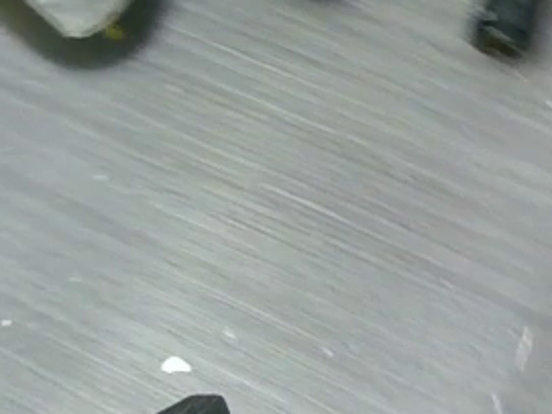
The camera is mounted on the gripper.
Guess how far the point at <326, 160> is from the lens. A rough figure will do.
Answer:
Somewhere near 41 cm.
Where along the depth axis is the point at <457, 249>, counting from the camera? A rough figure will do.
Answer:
It's roughly 38 cm from the lens.
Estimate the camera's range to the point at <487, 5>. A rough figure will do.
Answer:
Around 37 cm.
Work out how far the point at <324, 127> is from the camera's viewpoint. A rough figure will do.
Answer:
I'd say 42 cm.
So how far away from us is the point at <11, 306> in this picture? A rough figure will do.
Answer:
Roughly 44 cm from the viewpoint.
